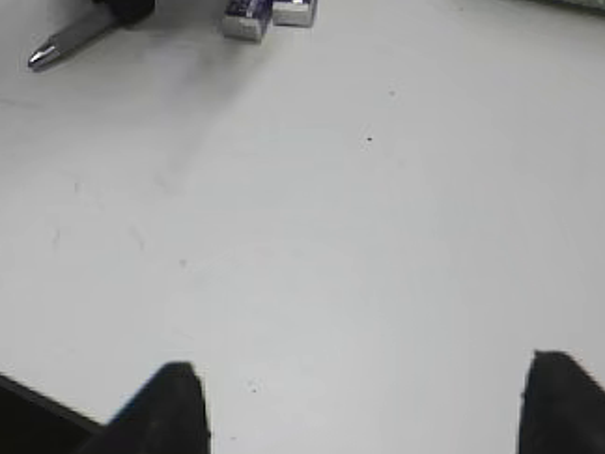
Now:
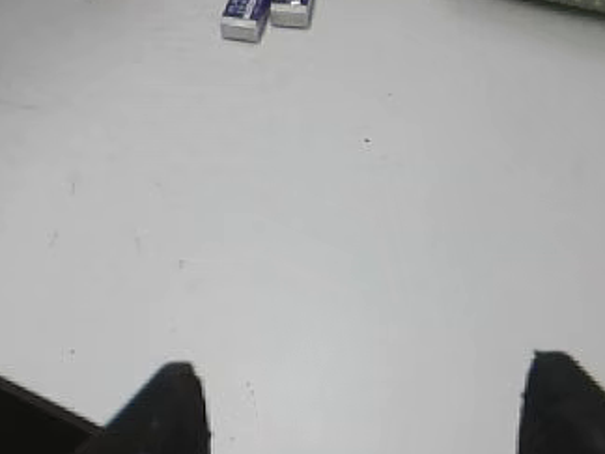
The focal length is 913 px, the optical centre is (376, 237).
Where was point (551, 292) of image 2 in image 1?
[554, 291]
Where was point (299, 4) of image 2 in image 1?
[302, 2]
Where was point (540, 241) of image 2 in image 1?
[543, 240]
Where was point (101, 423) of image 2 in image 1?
[103, 422]
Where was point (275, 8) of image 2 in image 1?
[277, 6]
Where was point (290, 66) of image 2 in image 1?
[292, 64]
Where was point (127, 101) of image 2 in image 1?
[130, 100]
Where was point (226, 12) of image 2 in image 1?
[229, 10]
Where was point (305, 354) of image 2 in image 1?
[307, 353]
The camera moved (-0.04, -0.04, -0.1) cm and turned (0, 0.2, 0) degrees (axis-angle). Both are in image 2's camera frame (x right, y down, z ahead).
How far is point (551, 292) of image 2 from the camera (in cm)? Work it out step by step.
In image 1: (554, 291)
Lens distortion: small
With the camera's turn undone = (554, 291) rotated by (0, -0.2, 0) degrees = (551, 291)
Disparity in y = 291 - 292 = -1 px, too small to triangulate
Depth by eye: about 39.0 cm
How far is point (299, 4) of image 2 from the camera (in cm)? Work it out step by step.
In image 1: (302, 2)
Lens distortion: small
With the camera's turn undone = (302, 2) rotated by (0, -0.2, 0) degrees = (299, 2)
Disparity in y = 2 - 4 = -2 px, too small to triangulate
Depth by eye: about 48.1 cm
